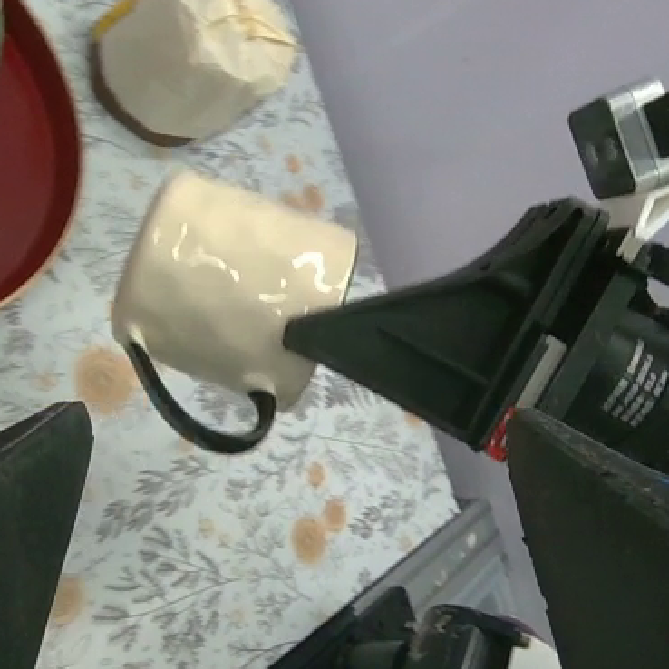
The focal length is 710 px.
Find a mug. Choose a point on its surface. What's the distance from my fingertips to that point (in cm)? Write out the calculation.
Where the fingertips would meet: at (296, 424), depth ≈ 14.9 cm
Mug: at (227, 280), depth ≈ 28.1 cm
Ahead = object depth − fingertip depth = 28.1 − 14.9 = 13.2 cm
Right of the fingertips ≈ -2.8 cm
Down from the fingertips ≈ -4.1 cm
Distance = √(ahead² + right² + down²) = √(13.2² + (-2.8)² + (-4.1)²) = 14.1 cm
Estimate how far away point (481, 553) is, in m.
0.770
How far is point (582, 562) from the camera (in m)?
0.110
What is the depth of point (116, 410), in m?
0.484
